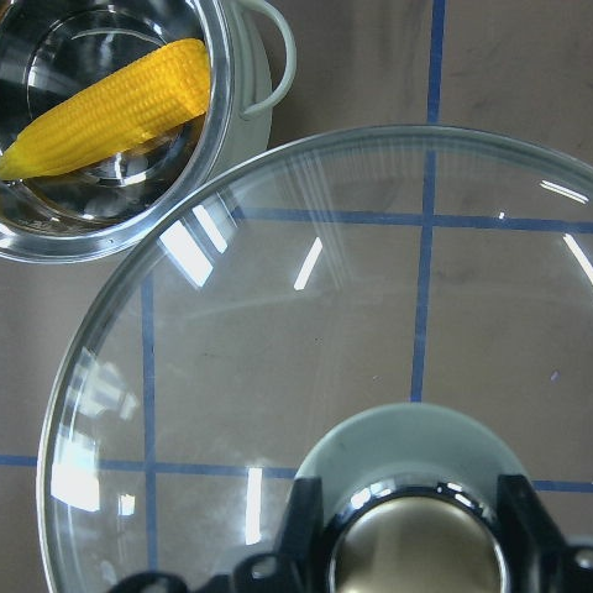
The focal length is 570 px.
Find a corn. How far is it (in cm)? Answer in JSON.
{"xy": [156, 93], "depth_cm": 38.3}
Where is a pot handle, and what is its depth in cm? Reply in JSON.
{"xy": [287, 79], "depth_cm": 36.7}
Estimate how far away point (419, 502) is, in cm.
13.4
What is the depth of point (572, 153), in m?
0.475
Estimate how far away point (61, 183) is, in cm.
43.1
